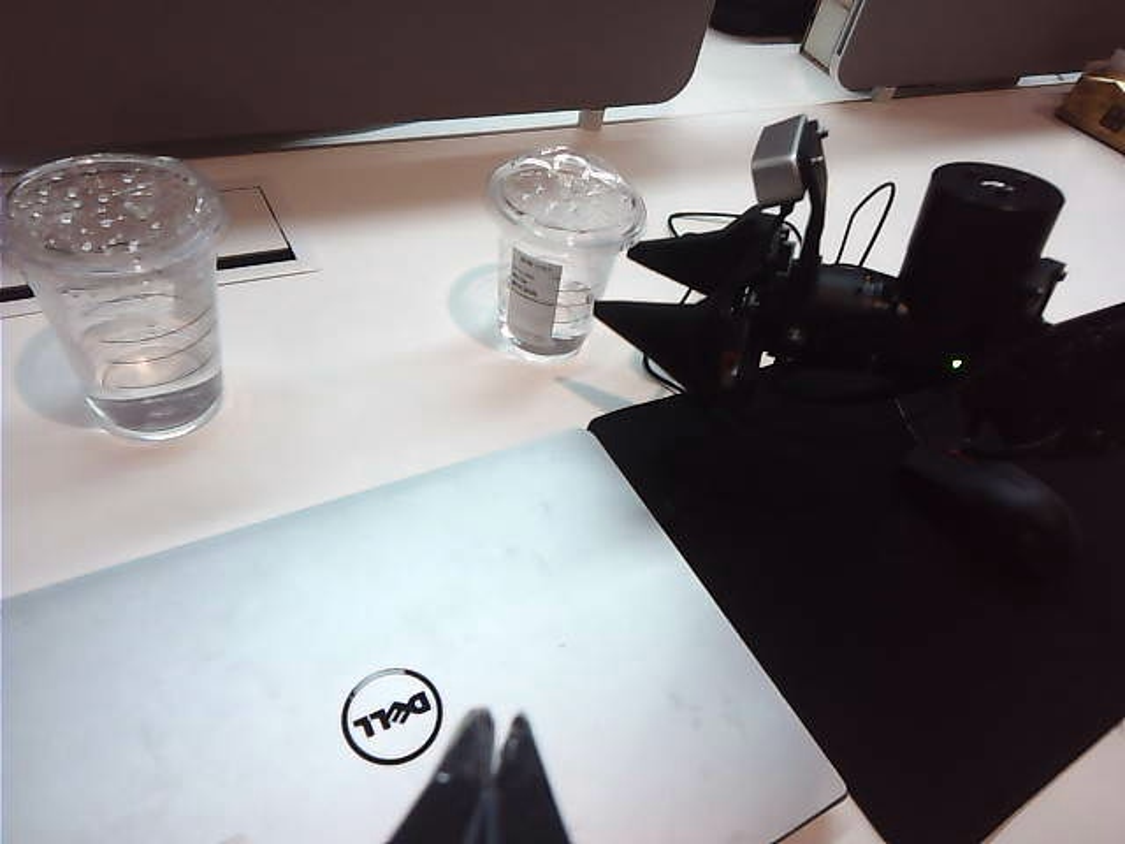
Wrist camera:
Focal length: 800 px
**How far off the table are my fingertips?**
0.256 m

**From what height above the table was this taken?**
0.351 m

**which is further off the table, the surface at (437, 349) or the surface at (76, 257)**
the surface at (76, 257)

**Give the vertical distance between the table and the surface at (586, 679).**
0.019 m

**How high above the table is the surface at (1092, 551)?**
0.000 m

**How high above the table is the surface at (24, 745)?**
0.019 m

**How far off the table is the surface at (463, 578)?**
0.019 m

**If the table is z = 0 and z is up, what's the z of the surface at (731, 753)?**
0.019 m

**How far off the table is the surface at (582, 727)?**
0.019 m

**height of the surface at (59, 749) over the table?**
0.019 m

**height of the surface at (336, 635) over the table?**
0.019 m

